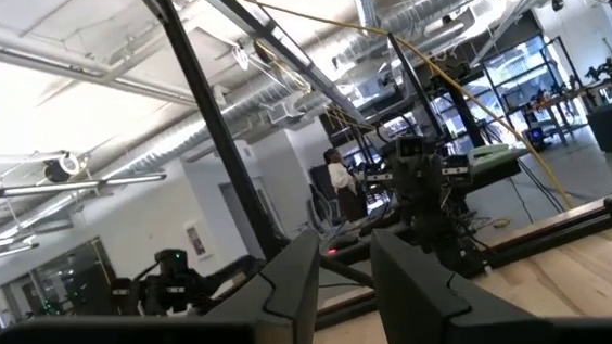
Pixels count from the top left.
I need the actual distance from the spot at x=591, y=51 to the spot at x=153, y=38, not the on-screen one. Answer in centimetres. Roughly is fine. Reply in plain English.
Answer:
The direct distance between the spot at x=591, y=51 and the spot at x=153, y=38 works out to 550cm.
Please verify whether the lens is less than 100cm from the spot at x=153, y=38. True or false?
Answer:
False.
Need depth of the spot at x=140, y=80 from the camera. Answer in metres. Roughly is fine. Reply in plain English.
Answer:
The spot at x=140, y=80 is at a depth of 3.80m.
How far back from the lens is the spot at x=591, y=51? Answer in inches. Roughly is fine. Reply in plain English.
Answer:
Looking through the camera, the spot at x=591, y=51 is about 185in away.
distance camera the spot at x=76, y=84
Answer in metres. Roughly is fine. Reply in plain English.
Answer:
In this image, the depth of the spot at x=76, y=84 is roughly 3.51m.
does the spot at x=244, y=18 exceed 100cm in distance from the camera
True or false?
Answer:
True.
